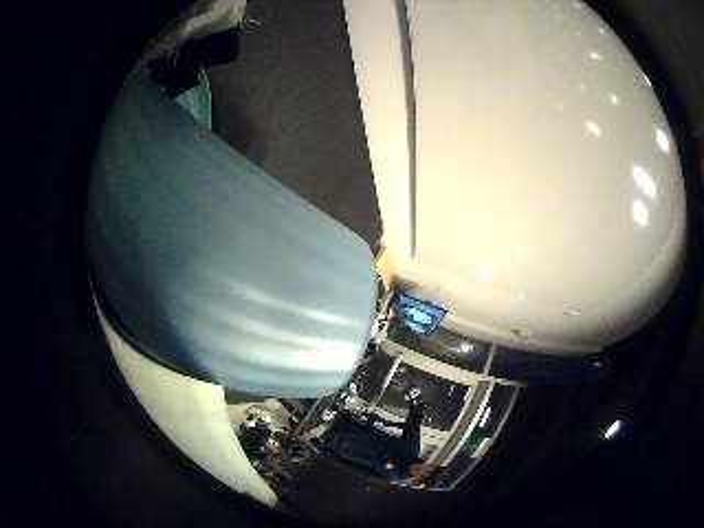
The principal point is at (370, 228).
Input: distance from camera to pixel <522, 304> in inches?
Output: 33.0
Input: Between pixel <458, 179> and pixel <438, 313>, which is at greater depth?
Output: pixel <438, 313>
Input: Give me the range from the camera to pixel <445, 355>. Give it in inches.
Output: 86.6
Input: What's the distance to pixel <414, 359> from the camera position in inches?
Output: 69.2
